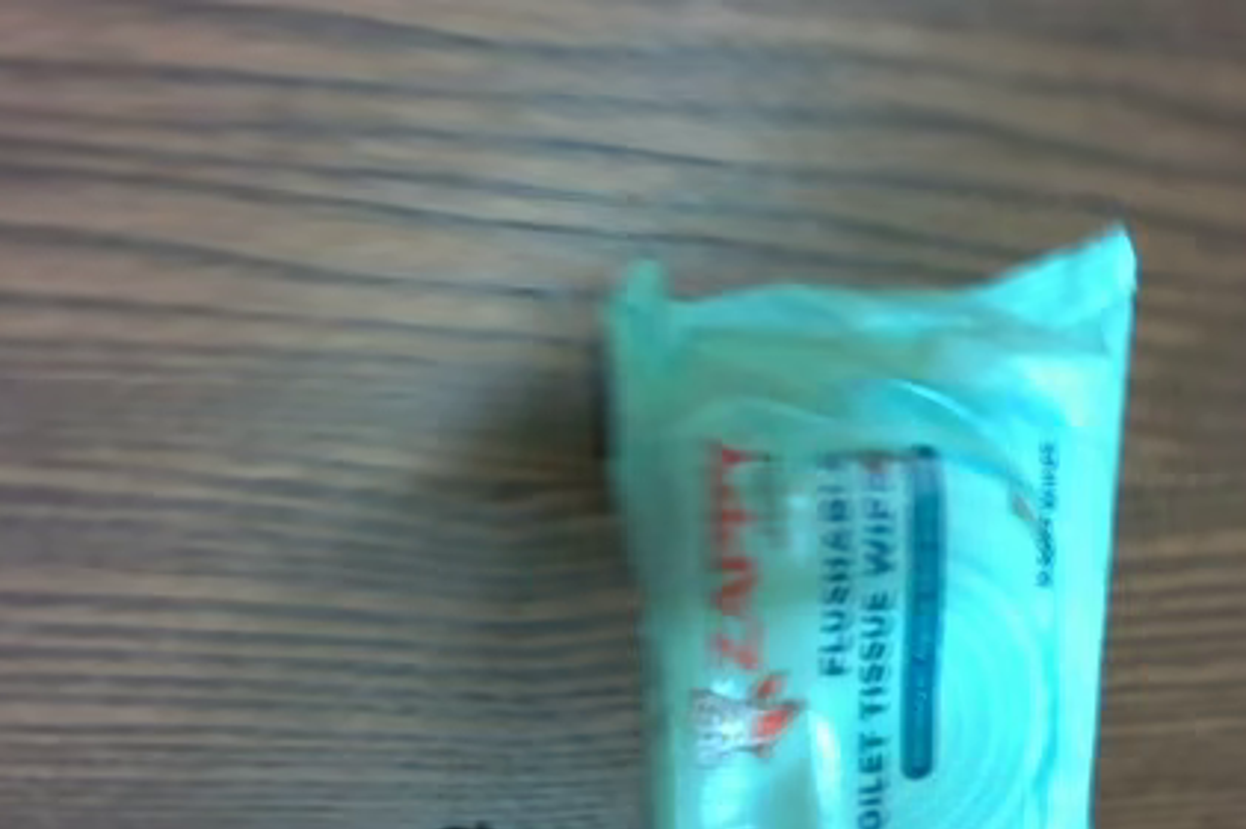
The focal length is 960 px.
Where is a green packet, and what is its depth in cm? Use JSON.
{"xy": [862, 433], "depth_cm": 12.9}
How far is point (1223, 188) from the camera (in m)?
0.156
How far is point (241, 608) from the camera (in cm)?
14.9
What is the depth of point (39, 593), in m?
0.146
